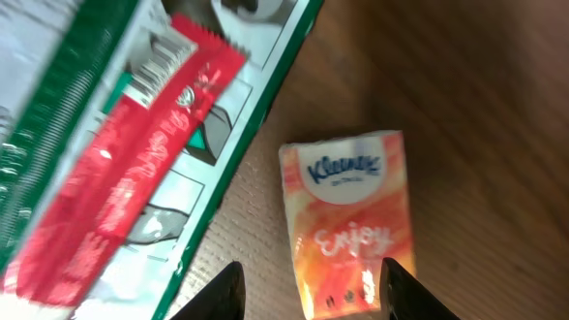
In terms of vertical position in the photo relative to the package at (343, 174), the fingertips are further down.
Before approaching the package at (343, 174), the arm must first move 1.4cm right and 1.8cm up.
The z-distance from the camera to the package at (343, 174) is 12.6cm.
